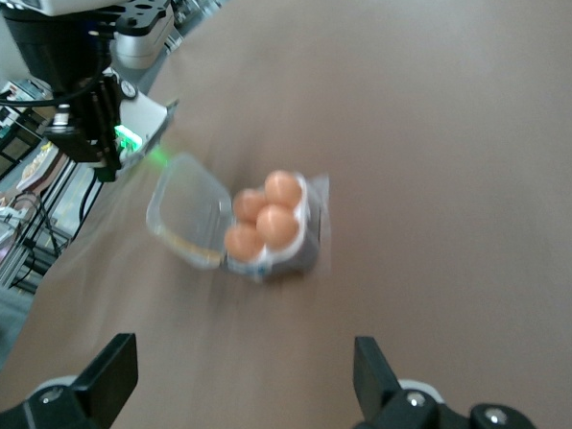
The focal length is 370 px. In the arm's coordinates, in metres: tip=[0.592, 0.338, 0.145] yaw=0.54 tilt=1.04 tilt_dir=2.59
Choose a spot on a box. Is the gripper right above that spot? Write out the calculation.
Box: at (276, 231)
Where the gripper would land: (393, 413)
Gap right in the picture ≈ -0.061 m
Gap up in the picture ≈ 0.164 m
Picture right, in the arm's axes = (cos(yaw), sin(yaw)) = (cos(0.54), sin(0.54)) = (0.858, 0.514)
Picture up, in the arm's axes = (-sin(yaw), cos(yaw)) = (-0.514, 0.858)
Move = gap right × picture right + gap up × picture up = -0.061 × (0.858, 0.514) + 0.164 × (-0.514, 0.858) = (-0.137, 0.109) m
Goal = tip + move = (0.592, 0.338) + (-0.137, 0.109) = (0.455, 0.447) m
Distance to move = √((-0.137)² + 0.109²) = 0.175 m
Lined up (within 0.02 m)? 0.175 ≥ 0.02, so no
